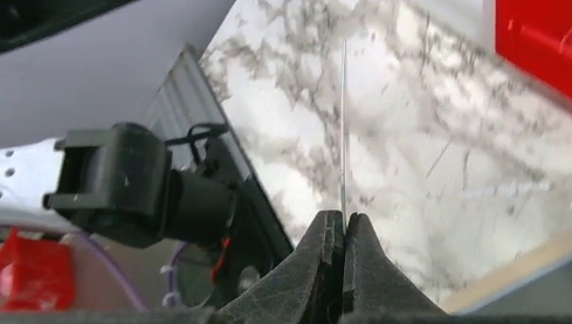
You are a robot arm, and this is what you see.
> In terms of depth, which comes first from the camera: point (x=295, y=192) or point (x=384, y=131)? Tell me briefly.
That would be point (x=384, y=131).
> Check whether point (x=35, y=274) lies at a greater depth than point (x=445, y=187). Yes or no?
Yes.
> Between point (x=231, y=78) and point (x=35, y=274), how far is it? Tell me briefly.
Looks like 0.409 m.
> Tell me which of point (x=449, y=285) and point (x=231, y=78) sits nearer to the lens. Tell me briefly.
Point (x=449, y=285) is closest.
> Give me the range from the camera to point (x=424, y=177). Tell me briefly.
About 0.330 m from the camera.
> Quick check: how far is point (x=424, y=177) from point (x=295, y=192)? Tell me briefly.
About 0.135 m, straight-line.
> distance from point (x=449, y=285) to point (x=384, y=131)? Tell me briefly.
Looks like 0.126 m.
